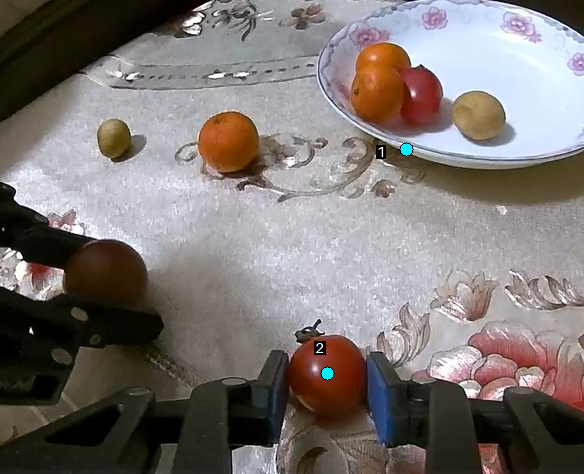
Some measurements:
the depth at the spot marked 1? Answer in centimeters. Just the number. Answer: 19.4
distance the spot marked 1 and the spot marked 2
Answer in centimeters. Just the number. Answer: 11.2
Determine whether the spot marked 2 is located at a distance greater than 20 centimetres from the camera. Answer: No
